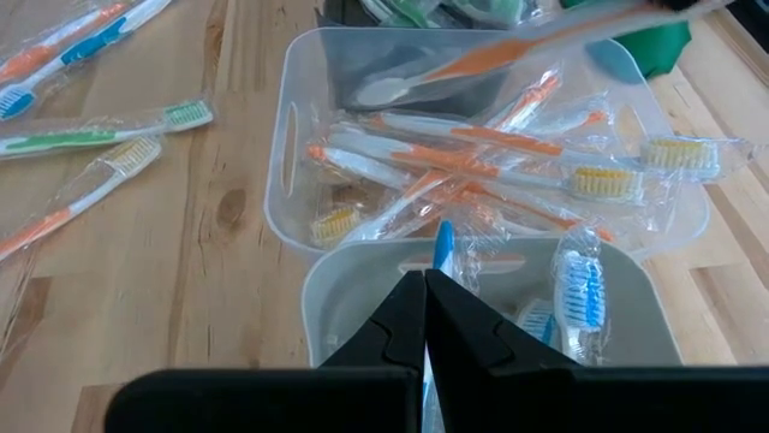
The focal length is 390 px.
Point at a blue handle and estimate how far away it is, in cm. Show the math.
Location: (91, 46)
Endpoints: (64, 62), (120, 29)
Size in pixels = sqrt((120 - 64)^2 + (62 - 29)^2) = 65 px
Physical size: about 5.0 cm
Distance from the camera = focal length * physical size / size in pixels = 390 * 5.0 / 65 = 30.0 cm
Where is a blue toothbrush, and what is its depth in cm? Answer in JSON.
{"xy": [17, 95], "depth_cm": 27.7}
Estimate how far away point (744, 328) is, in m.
0.226
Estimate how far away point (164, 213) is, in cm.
24.5
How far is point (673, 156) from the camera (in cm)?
16.7
